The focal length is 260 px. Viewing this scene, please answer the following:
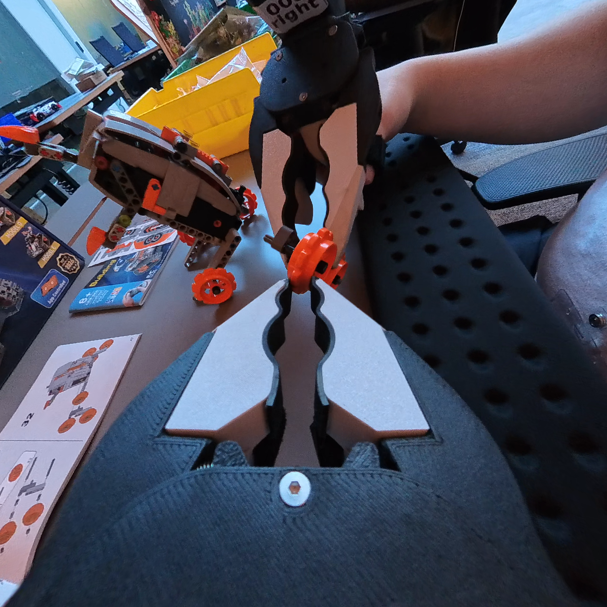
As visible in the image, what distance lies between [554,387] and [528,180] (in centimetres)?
34.9

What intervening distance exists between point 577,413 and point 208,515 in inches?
6.15

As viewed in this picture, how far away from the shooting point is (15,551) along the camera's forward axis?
0.582ft

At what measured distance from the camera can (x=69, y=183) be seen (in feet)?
6.61

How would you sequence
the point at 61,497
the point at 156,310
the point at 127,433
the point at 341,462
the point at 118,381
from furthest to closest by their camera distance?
the point at 156,310
the point at 118,381
the point at 61,497
the point at 341,462
the point at 127,433

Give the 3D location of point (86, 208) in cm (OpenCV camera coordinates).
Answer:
(-47.6, -20.5, 57.9)

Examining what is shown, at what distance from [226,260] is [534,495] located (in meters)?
0.25

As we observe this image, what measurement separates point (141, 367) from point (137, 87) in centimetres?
508.1

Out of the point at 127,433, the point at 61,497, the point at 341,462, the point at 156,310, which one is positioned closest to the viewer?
the point at 127,433

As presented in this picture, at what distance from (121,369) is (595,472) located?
326 mm

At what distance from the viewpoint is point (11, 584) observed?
0.17 meters

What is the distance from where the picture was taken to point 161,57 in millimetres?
3616

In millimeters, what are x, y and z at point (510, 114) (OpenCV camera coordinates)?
(183, -167, 237)

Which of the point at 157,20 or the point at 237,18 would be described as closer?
the point at 237,18

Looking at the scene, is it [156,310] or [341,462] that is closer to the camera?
[341,462]

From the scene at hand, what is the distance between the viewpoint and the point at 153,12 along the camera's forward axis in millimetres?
767

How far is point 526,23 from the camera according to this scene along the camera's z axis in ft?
6.53

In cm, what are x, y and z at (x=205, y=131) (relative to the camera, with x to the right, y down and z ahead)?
(-16.4, -28.6, 44.3)

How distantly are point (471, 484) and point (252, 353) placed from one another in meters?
0.06

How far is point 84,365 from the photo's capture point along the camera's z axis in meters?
0.27

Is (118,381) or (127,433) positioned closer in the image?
(127,433)

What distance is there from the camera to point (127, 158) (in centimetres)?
18.3

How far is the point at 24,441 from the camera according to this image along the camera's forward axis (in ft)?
0.78
